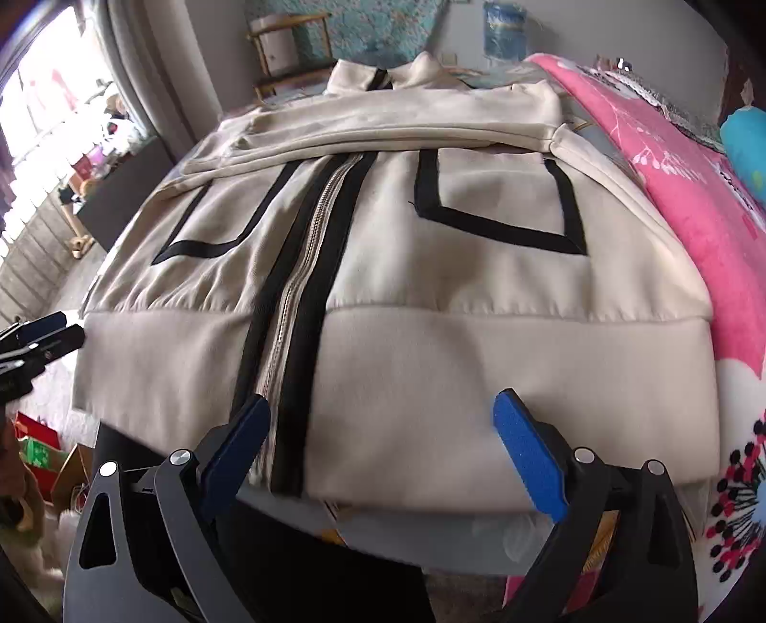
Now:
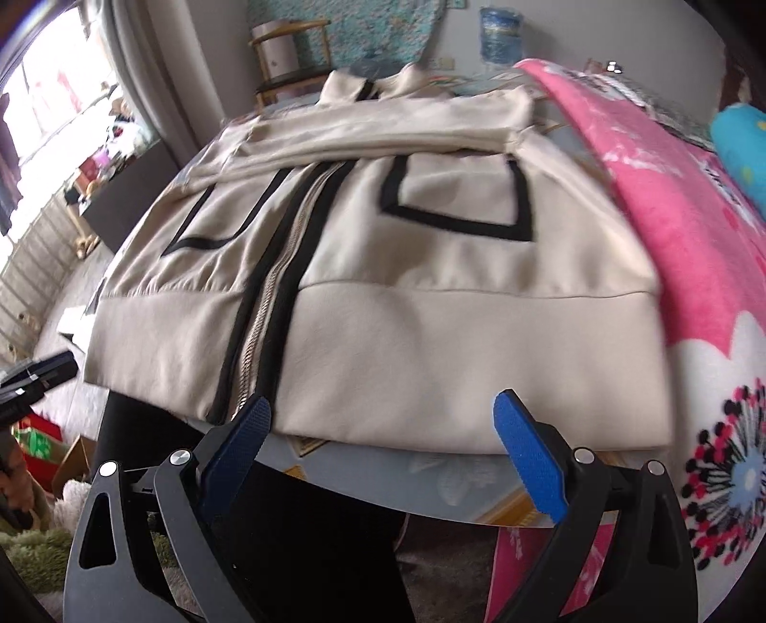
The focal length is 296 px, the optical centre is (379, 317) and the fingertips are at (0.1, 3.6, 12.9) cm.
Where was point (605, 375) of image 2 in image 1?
[668, 412]
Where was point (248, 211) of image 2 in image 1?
[252, 210]
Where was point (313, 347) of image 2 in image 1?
[350, 391]
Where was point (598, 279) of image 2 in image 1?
[657, 301]
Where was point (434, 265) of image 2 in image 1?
[488, 284]
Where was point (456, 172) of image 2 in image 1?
[496, 171]
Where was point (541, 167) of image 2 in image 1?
[582, 169]
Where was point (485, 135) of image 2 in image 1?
[519, 130]
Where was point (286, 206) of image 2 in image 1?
[299, 206]
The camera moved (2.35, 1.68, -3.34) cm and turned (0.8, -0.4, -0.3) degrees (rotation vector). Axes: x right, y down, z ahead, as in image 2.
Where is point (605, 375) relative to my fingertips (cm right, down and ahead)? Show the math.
Same point in image 1: (668, 412)
Lens distortion: too large to triangulate
Depth by eye ≈ 11.5 cm
Right of the camera ≈ 11.4 cm
Down from the camera ≈ 2.9 cm
From the fingertips = (right, down, depth) - fingertips = (11.4, 2.9, 11.5) - (0.1, 3.6, 12.9) = (11.3, -0.7, -1.4) cm
Would the fingertips close on that exact spot? no
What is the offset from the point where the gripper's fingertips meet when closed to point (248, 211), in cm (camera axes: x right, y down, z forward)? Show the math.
Same point in image 1: (252, 210)
Lens distortion: too large to triangulate
Depth by eye ≈ 24.9 cm
Right of the camera ≈ -12.6 cm
Down from the camera ≈ -10.1 cm
From the fingertips = (right, down, depth) - fingertips = (-12.6, -10.1, 24.9) - (0.1, 3.6, 12.9) = (-12.7, -13.7, 12.0) cm
Would the fingertips close on that exact spot? no
